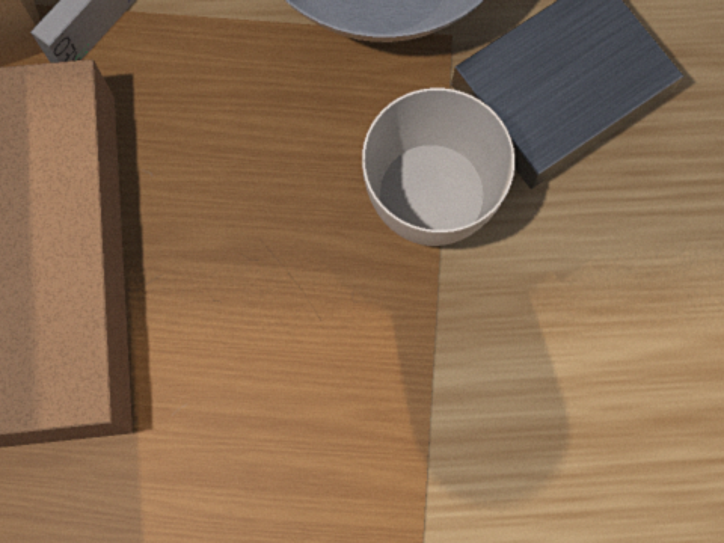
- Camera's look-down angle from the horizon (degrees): 76°
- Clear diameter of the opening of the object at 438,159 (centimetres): 7.4 cm
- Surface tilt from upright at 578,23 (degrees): 90°
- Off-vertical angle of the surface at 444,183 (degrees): 90°
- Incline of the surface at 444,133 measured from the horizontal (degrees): 76°
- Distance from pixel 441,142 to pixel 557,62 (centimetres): 7.6 cm
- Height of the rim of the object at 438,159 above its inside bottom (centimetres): 5.6 cm
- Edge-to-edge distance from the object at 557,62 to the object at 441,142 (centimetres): 1.2 cm
